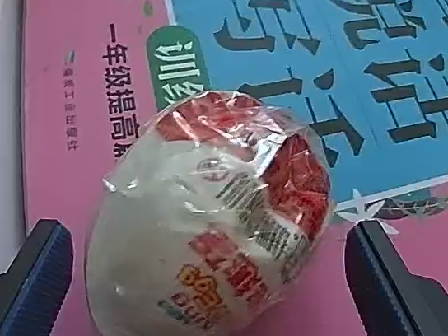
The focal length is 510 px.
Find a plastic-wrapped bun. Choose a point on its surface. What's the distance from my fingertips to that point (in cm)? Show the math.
Where the fingertips would meet: at (212, 229), depth ≈ 13.1 cm
Plastic-wrapped bun: at (214, 224), depth ≈ 10.0 cm
Forward = object depth - fingertip depth = 10.0 - 13.1 = -3.1 cm
Right of the fingertips ≈ 0.0 cm
Down from the fingertips ≈ -0.9 cm
Total distance = √(forward² + right² + down²) = √((-3.1)² + 0.0² + (-0.9)²) = 3.2 cm
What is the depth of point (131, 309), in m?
0.099
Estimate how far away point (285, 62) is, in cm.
18.8
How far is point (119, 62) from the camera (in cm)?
18.4
